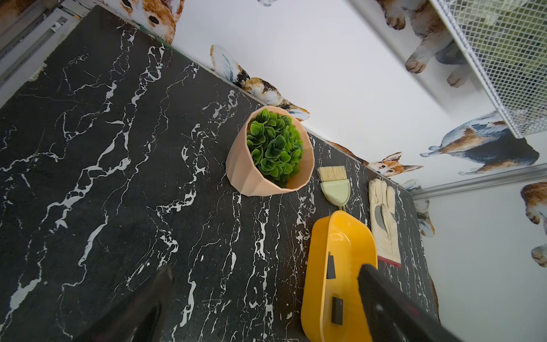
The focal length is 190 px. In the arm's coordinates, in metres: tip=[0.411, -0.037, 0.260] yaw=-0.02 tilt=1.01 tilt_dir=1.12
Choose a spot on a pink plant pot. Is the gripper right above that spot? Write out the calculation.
Pink plant pot: at (246, 178)
Spot straight below the gripper: (176, 262)
Error right in the image: about 0.066 m
Error up in the image: about 0.111 m
Image right, in the arm's axes = (cos(yaw), sin(yaw)) = (cos(-0.02), sin(-0.02)) = (1.000, -0.020)
Image up, in the arm's axes = (-sin(yaw), cos(yaw)) = (0.020, 1.000)
Move = error right * image right + error up * image up = 0.066 * (1.000, -0.020) + 0.111 * (0.020, 1.000) = (0.068, 0.110) m
New position = tip + move = (0.411, -0.037) + (0.068, 0.110) = (0.479, 0.073) m
Distance to move = sqrt(0.068^2 + 0.110^2) = 0.129 m
Lined up (within 0.02 m)? 0.129 >= 0.02, so no
